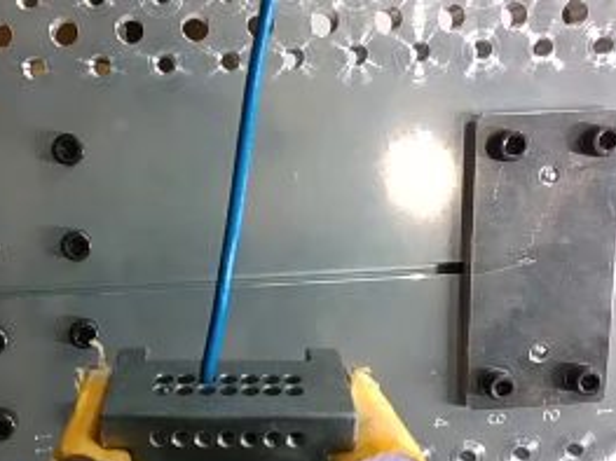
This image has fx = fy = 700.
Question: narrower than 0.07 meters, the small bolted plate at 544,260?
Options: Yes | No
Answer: Yes

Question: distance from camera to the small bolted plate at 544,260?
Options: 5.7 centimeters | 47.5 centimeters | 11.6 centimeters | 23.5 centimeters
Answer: 23.5 centimeters

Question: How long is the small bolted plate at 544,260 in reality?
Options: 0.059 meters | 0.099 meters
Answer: 0.099 meters

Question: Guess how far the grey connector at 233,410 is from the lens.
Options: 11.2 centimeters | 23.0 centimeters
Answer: 11.2 centimeters

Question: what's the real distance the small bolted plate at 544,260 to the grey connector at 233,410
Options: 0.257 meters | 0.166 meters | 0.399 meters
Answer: 0.166 meters

